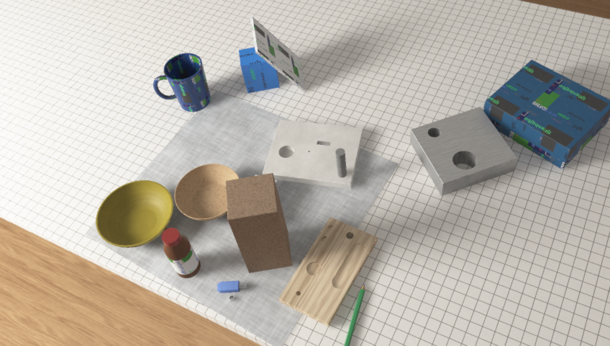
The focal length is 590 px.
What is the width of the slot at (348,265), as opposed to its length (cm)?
2.4
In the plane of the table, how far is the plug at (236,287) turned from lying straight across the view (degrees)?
1
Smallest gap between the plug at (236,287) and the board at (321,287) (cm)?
6.2
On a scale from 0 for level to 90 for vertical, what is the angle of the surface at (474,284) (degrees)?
0
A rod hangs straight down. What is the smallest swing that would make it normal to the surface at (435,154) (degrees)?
0
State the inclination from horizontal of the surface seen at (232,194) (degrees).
0
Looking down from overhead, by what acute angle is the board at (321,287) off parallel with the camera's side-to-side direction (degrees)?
60
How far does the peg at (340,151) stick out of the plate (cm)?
6.9
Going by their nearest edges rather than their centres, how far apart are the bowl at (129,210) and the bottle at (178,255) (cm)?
4.8
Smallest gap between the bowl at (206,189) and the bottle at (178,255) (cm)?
5.7
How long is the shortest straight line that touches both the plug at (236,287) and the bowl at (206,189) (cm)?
12.0
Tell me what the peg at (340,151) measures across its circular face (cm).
1.8
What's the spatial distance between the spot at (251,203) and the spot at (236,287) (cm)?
18.6
